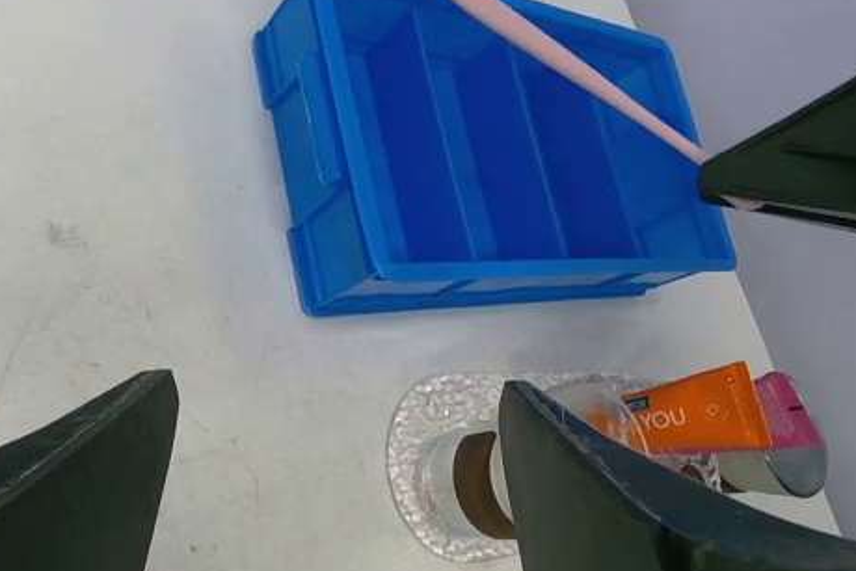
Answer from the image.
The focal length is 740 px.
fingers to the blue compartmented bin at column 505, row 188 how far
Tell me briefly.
approx 39.8 cm
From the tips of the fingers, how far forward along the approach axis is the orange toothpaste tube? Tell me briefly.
12.9 cm from the fingertips.
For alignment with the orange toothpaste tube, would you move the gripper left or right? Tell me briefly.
Right, that's it.
